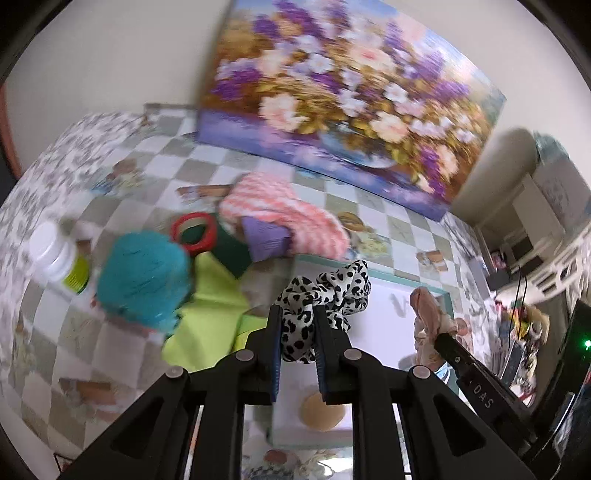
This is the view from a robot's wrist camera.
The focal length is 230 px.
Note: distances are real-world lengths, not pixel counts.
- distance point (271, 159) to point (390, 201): 26.8 centimetres
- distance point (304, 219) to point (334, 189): 15.4 centimetres
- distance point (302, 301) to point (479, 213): 75.4 centimetres
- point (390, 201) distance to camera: 45.9 centimetres
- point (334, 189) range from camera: 41.8 centimetres
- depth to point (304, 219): 30.1 centimetres
